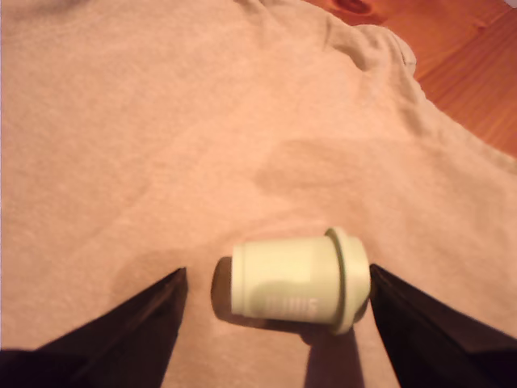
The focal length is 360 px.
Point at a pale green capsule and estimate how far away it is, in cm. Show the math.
Pixel: (297, 280)
Edges: (231, 280), (369, 280)
Span in the image = 369 − 231 = 138 px
Real span ≈ 4.4 cm
Depth = focal length × real span ÷ span in the image = 360 × 4.4 ÷ 138 = 11.5 cm
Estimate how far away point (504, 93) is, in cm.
24.3
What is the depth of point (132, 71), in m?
0.168
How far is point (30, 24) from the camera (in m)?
0.167
